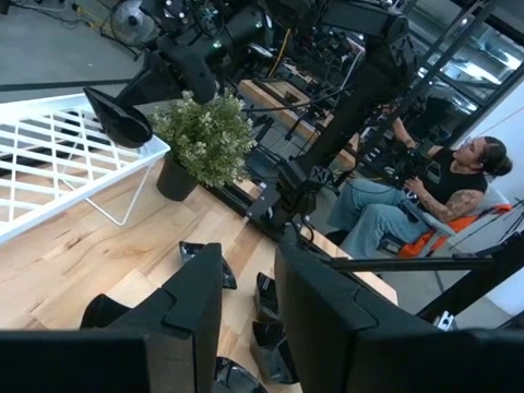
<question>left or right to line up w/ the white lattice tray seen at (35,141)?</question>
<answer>left</answer>
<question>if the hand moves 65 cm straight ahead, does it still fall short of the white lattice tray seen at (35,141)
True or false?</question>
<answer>False</answer>
